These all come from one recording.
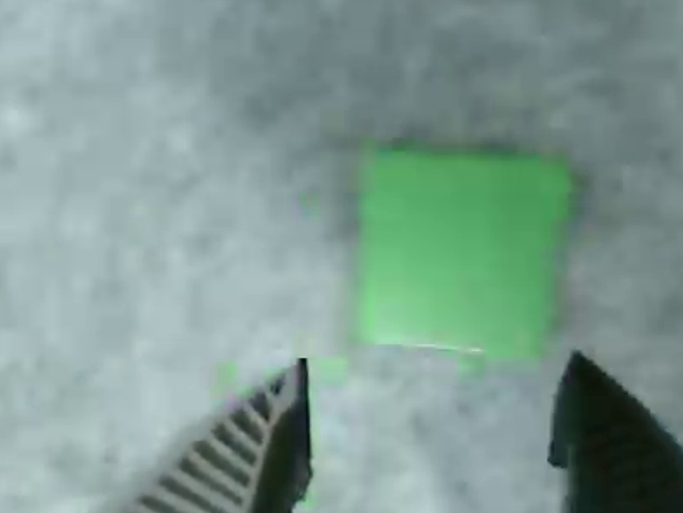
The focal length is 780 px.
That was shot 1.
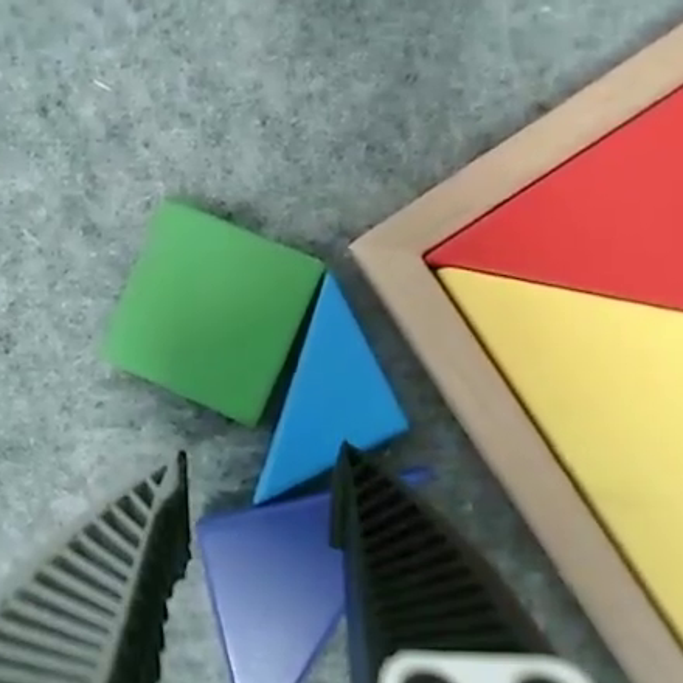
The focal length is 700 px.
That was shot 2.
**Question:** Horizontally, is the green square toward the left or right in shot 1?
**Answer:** right

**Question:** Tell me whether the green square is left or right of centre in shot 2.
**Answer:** left

